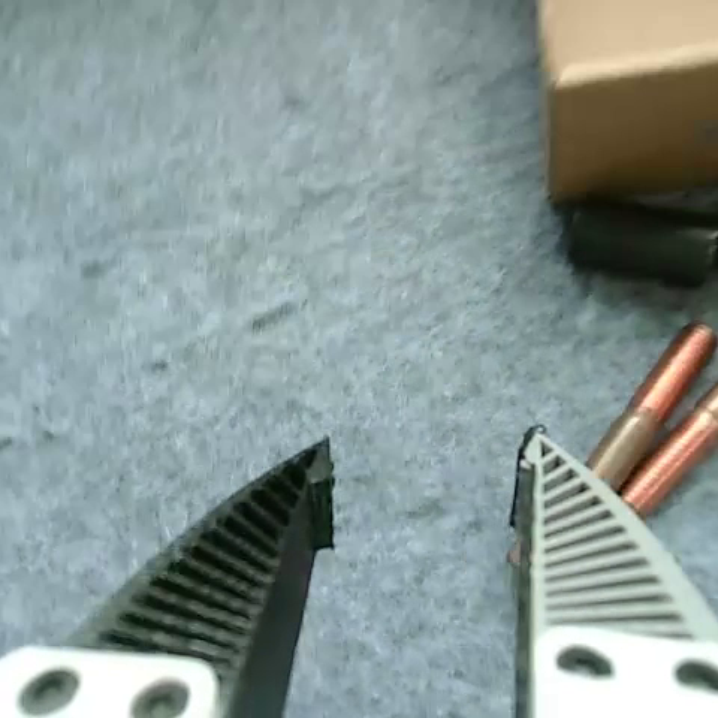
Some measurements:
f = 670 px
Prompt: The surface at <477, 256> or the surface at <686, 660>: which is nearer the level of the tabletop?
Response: The surface at <477, 256>.

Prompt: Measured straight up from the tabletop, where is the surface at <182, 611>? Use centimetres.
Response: Roughly 9.7 cm.

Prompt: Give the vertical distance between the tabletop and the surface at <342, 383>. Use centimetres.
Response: Roughly 0.0 cm.

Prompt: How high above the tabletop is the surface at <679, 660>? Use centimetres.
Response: Roughly 9.2 cm.

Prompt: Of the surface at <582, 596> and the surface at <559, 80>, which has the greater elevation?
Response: The surface at <582, 596>.

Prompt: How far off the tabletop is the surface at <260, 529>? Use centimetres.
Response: Roughly 7.9 cm.

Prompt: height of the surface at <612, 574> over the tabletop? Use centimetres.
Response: Roughly 7.9 cm.

